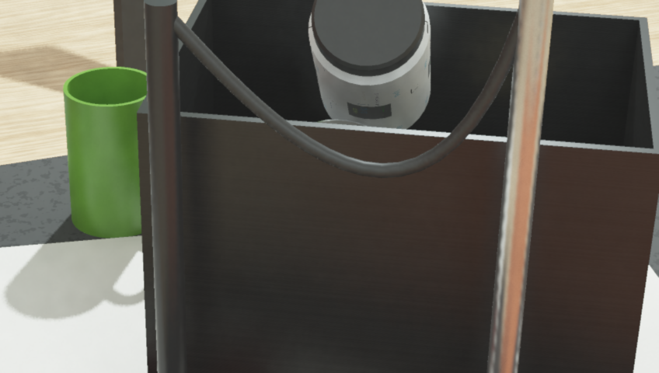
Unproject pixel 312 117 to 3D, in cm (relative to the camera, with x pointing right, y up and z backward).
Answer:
(-1.2, 4.9, -110.5)

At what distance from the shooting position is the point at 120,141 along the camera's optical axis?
116.8cm

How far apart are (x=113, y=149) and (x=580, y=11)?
279.1 cm

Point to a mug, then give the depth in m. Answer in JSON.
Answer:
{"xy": [104, 150], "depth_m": 1.170}

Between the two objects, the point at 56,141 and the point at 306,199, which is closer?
the point at 306,199

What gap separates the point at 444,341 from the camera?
94.8 centimetres

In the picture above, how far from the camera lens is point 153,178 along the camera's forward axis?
2.851ft

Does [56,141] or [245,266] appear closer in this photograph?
[245,266]

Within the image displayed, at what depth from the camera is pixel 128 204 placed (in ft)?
3.922

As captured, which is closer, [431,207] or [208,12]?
[431,207]

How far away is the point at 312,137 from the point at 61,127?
2.381 metres

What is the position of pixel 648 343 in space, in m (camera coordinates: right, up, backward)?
(0.223, -0.110, -1.095)

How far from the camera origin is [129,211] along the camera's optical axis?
1.199 metres

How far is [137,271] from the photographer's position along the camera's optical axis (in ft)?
3.817

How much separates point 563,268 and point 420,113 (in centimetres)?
18.1

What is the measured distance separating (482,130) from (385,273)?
20.1 cm

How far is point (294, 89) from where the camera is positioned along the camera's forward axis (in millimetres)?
1097

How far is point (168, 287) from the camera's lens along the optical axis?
2.953ft
